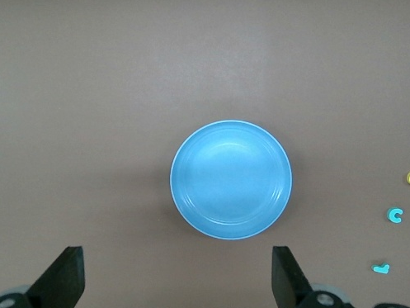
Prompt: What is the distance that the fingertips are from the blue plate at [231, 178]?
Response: 0.381m.

